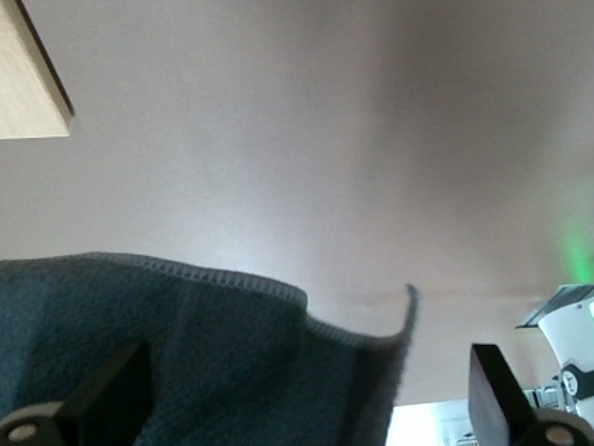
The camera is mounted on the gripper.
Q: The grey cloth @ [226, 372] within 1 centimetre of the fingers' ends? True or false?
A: False
